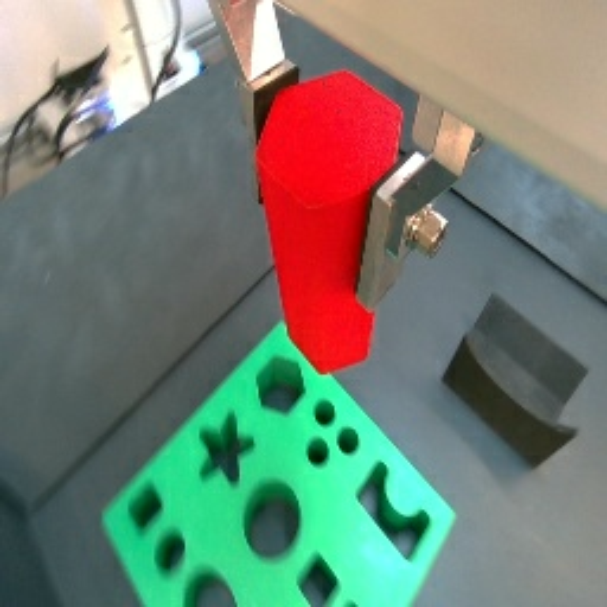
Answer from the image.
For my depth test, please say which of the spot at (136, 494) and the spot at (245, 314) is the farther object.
The spot at (245, 314).
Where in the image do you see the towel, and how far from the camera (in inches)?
No towel visible.
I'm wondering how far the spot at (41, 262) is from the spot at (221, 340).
8.0in.
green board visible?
Yes.
